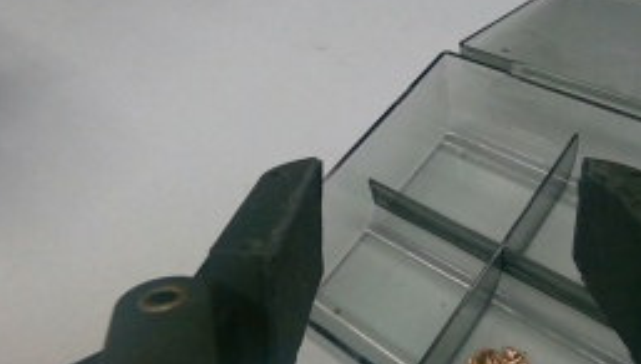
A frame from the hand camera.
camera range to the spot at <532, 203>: 18.7 cm.
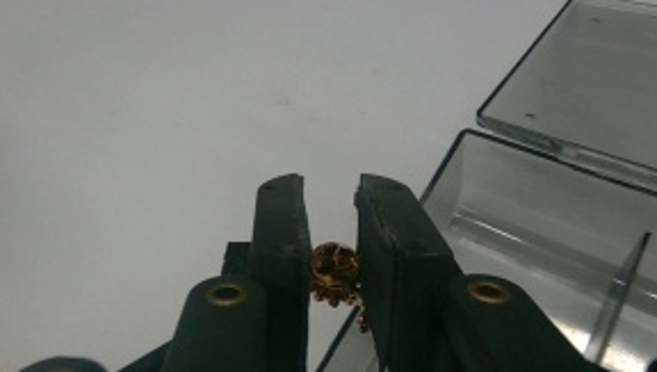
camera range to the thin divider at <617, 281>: 17.5 cm.
